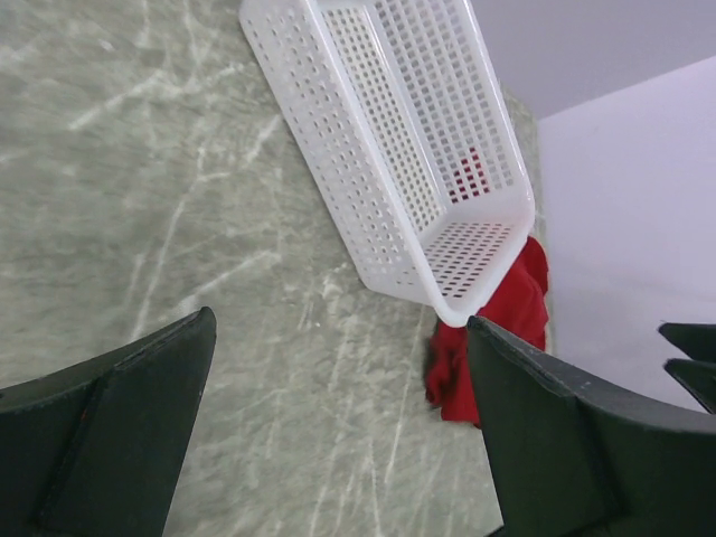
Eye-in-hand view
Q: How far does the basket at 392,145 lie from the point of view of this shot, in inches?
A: 19.8
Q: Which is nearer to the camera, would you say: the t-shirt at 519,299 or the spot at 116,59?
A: spot at 116,59
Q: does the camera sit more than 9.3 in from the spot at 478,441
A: yes
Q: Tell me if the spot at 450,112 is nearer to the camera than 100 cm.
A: yes
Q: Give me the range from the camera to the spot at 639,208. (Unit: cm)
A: 76.7
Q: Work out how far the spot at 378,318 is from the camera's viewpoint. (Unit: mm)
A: 448
